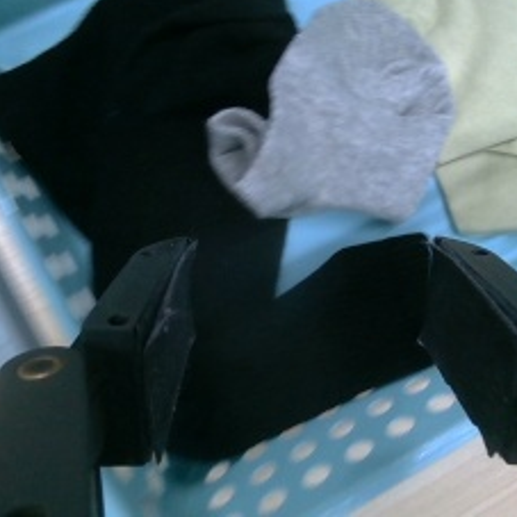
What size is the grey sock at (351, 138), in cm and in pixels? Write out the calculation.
Actual span ≈ 8.0 cm
Edge pixels: (279, 65), (417, 206)
Span in pixels = sqrt((417 - 279)^2 + (206 - 65)^2) = 197 px
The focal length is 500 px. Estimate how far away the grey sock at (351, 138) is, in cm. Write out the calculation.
Depth = focal length * actual span / span in pixels = 500 * 8.0 / 197 = 20.3 cm
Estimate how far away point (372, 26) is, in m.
0.205
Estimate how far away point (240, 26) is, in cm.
18.7
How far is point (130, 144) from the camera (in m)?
0.184
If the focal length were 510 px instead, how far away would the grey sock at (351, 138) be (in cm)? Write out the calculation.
Depth = focal length * actual span / span in pixels = 510 * 8.0 / 197 = 20.7 cm
